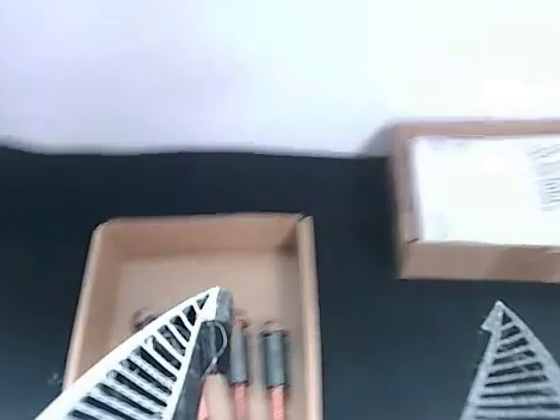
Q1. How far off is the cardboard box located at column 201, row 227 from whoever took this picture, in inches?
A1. 15.2 inches

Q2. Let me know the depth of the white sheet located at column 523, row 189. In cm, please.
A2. 38.8 centimeters

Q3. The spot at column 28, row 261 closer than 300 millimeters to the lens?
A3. No

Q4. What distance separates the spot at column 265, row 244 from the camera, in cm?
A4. 40.2 centimeters

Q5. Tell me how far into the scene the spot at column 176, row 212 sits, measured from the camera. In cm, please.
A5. 43.2 centimeters

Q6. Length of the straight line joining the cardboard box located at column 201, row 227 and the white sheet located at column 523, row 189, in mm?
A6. 226 millimeters

